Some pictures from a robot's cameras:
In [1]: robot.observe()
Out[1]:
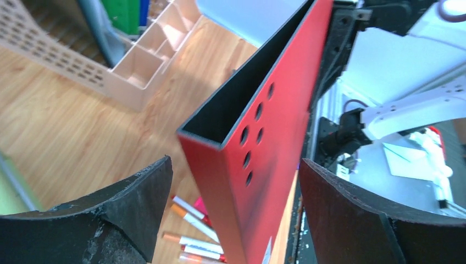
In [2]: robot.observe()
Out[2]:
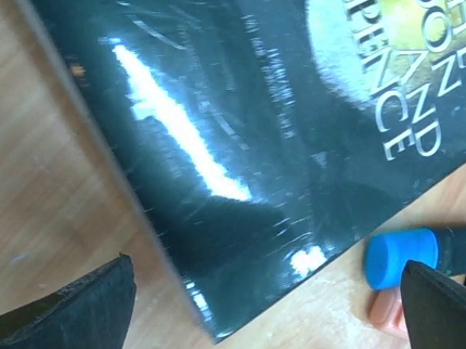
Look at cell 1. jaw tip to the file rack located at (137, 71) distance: 17.6 in
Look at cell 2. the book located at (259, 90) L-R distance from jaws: 0.1 in left
